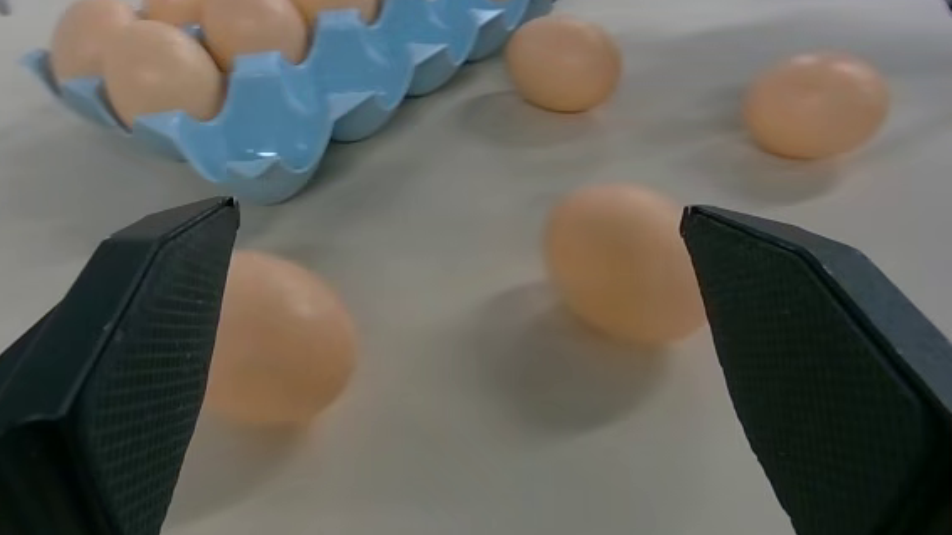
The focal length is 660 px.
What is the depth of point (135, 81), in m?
0.233
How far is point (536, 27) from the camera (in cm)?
28.2
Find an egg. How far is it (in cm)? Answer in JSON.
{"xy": [286, 351], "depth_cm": 14.2}
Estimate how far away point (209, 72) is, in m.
0.243
